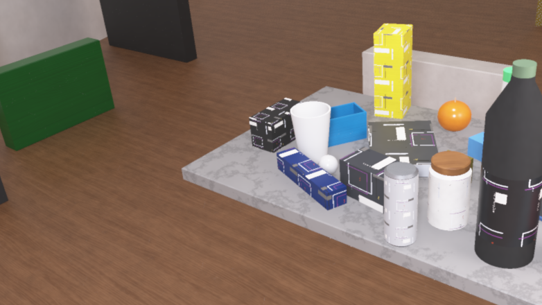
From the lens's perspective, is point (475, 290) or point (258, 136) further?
point (258, 136)

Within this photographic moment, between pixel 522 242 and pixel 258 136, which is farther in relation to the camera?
pixel 258 136

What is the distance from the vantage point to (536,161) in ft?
2.743

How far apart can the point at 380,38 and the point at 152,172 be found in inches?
57.46

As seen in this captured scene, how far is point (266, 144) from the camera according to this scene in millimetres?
1323

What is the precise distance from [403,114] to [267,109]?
1.049 feet

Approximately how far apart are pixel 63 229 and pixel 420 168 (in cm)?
151.5

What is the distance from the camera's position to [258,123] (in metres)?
1.312

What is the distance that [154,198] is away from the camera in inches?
93.26

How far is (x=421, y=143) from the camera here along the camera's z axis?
123.5 cm

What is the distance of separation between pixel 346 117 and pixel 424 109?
253mm

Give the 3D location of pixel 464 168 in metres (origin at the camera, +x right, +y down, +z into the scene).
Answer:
(0.306, 0.026, 0.961)

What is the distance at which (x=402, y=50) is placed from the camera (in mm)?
1337

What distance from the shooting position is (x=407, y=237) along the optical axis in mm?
977

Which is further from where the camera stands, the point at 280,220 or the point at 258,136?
the point at 280,220

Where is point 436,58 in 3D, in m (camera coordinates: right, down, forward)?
(0.648, -0.367, 2.382)

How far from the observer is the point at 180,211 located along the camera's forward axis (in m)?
2.267
